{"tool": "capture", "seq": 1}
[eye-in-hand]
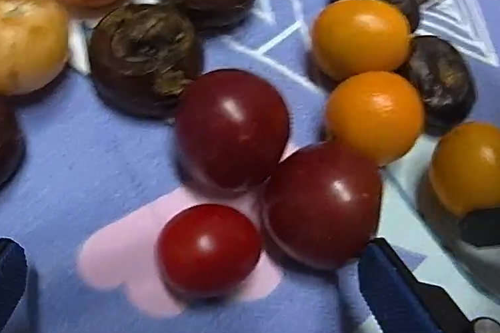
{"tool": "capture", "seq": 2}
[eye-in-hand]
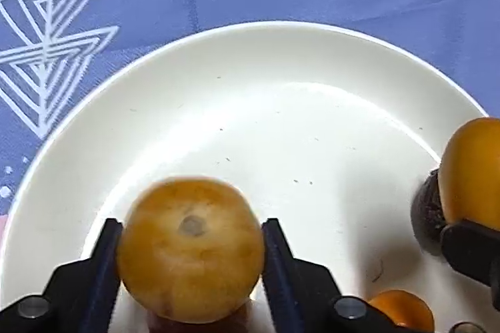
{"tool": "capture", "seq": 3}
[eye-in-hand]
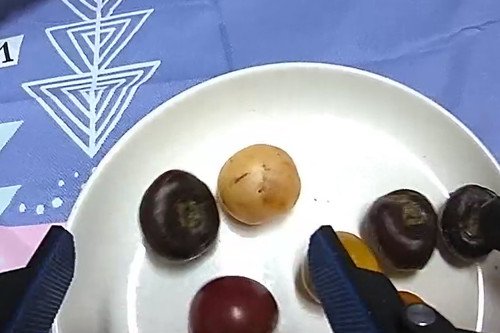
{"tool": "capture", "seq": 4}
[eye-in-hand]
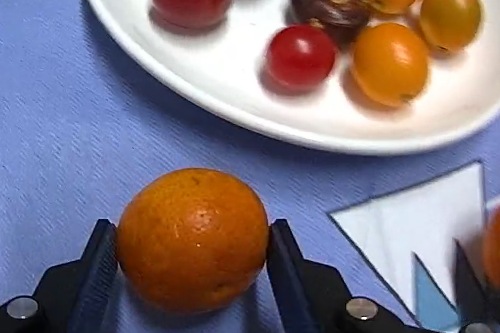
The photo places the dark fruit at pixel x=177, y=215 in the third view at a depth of 0.19 metres.
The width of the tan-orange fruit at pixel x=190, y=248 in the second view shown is 0.04 metres.
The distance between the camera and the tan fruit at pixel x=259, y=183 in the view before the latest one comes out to 0.19 metres.
